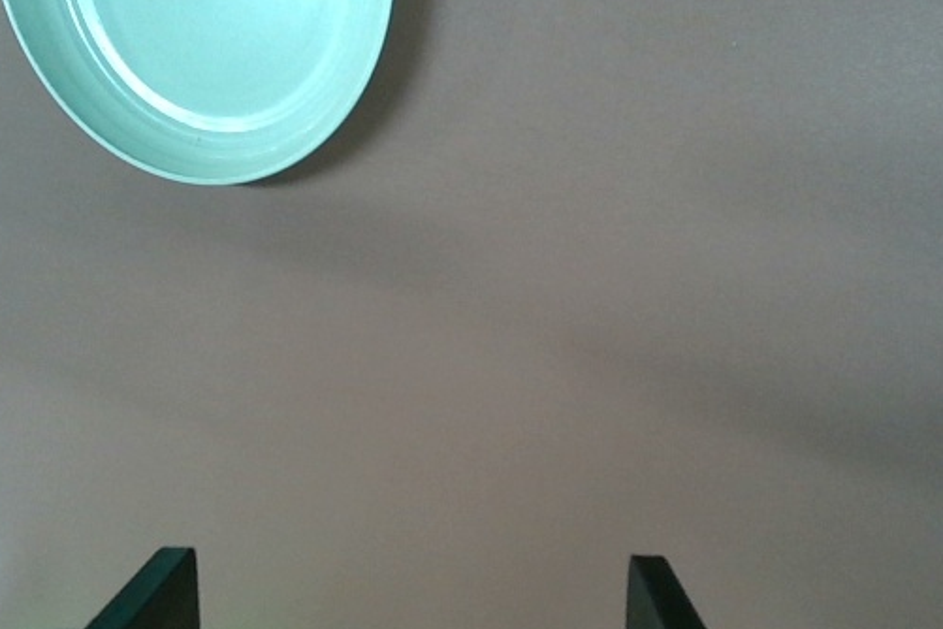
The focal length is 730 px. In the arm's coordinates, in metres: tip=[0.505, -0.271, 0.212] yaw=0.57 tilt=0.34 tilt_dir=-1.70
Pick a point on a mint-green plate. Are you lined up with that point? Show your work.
Mint-green plate: at (196, 0)
Where the gripper would land: (534, 299)
Gap right in the picture ≈ -0.161 m
Gap up in the picture ≈ 0.141 m
Picture right, in the arm's axes = (cos(yaw), sin(yaw)) = (cos(0.57), sin(0.57)) = (0.842, 0.540)
Picture up, in the arm's axes = (-sin(yaw), cos(yaw)) = (-0.540, 0.842)
Move = gap right · picture right + gap up · picture up = -0.161 · (0.842, 0.540) + 0.141 · (-0.540, 0.842) = (-0.212, 0.032) m
Goal = tip + move = (0.505, -0.271) + (-0.212, 0.032) = (0.293, -0.239) m
Distance to move = √((-0.212)² + 0.032²) = 0.214 m
Lined up (within 0.02 m)? 0.214 ≥ 0.02, so no
